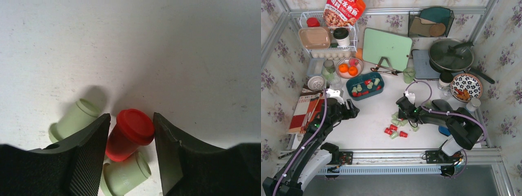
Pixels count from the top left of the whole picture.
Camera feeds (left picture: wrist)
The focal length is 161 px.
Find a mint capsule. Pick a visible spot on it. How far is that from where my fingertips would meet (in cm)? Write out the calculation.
Where the fingertips would meet: at (125, 118), depth ≈ 14.9 cm
Mint capsule: at (75, 118), depth ≈ 13.8 cm
Forward = object depth - fingertip depth = 13.8 - 14.9 = -1.1 cm
Right of the fingertips ≈ -4.3 cm
Down from the fingertips ≈ -0.1 cm
Straight-line distance = √(forward² + right² + down²) = √((-1.1)² + (-4.3)² + (-0.1)²) = 4.4 cm
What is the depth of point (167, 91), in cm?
14.4
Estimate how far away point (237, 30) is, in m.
0.126
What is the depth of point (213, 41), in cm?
13.0
